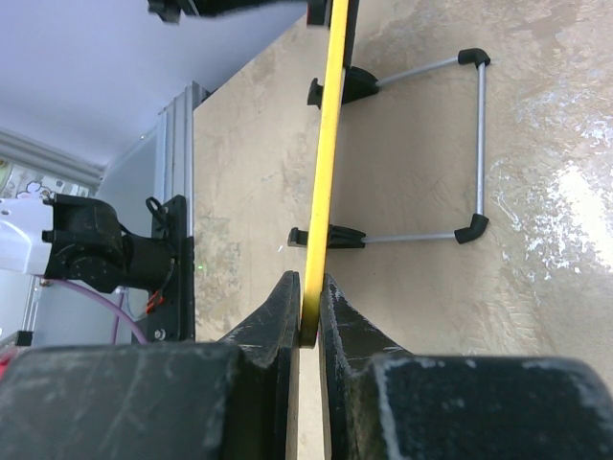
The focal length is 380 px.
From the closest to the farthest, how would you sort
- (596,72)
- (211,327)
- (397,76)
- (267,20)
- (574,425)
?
(574,425) → (596,72) → (397,76) → (211,327) → (267,20)

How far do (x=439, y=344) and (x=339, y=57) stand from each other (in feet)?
0.664

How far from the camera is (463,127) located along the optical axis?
29.1 centimetres

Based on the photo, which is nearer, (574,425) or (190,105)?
(574,425)

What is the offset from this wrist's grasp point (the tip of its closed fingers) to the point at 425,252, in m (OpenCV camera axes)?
(0.086, -0.005, 0.135)

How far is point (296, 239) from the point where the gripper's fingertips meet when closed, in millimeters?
192

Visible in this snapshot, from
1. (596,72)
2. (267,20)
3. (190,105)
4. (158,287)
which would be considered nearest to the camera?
(596,72)

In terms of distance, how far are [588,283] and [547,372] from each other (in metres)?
0.231

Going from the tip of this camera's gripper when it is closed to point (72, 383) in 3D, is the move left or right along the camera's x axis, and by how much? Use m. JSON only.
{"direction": "left", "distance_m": 0.019}

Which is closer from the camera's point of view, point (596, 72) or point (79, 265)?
point (596, 72)

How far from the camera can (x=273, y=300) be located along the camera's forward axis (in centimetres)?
11.5

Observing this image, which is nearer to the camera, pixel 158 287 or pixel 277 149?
pixel 277 149

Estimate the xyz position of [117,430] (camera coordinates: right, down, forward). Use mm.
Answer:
(-16, 15, 29)

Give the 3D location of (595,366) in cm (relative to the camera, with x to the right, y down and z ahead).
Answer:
(15.5, 7.2, 20.6)

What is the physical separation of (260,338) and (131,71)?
597 mm

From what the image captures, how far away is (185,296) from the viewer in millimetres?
454

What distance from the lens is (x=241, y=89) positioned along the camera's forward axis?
50.5 centimetres

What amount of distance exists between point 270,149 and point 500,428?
1.387 ft

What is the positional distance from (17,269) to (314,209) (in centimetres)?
35.8

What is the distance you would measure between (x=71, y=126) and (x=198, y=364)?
745 millimetres

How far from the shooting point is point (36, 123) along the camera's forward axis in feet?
2.018

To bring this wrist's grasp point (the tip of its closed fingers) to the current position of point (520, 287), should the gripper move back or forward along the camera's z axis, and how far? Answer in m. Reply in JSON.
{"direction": "forward", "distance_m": 0.089}

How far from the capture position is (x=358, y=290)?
31.2 centimetres

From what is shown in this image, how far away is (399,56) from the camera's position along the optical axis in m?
0.349

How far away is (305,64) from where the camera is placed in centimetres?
43.3

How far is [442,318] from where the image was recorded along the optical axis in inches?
10.41

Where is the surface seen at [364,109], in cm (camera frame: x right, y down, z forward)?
(4.8, -12.0, 35.9)
